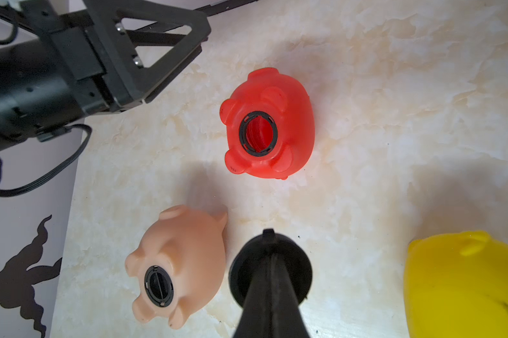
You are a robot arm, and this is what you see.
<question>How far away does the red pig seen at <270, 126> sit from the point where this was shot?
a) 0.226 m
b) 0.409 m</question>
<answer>a</answer>
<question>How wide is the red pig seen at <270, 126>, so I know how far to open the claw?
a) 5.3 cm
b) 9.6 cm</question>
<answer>b</answer>
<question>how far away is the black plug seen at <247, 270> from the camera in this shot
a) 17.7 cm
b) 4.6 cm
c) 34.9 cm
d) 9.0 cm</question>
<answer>d</answer>
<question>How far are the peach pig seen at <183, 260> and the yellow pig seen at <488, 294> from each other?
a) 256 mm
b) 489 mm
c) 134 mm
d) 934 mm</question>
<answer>a</answer>
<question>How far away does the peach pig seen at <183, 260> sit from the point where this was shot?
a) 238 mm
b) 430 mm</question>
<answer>a</answer>
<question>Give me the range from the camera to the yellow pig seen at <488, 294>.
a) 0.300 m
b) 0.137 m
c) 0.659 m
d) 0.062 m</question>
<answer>b</answer>
